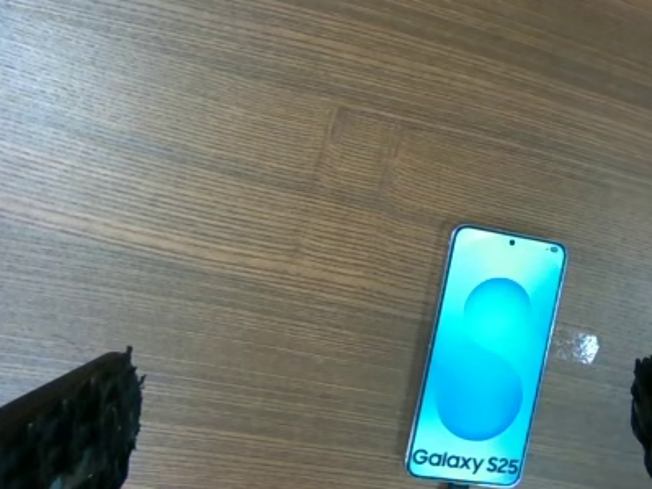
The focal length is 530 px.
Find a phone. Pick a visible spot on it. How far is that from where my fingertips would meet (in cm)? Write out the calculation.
Where the fingertips would meet: pixel (391, 385), depth ≈ 9.5 cm
Phone: pixel (505, 267), depth ≈ 30.1 cm
Ahead = object depth - fingertip depth = 30.1 - 9.5 = 20.6 cm
Right of the fingertips ≈ 6.3 cm
Down from the fingertips ≈ 0.6 cm
Total distance = sqrt(ahead^2 + right^2 + down^2) = sqrt(20.6^2 + 6.3^2 + 0.6^2) = 21.6 cm
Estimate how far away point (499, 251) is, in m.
0.300
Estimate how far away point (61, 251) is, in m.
0.264
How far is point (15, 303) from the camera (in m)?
0.261
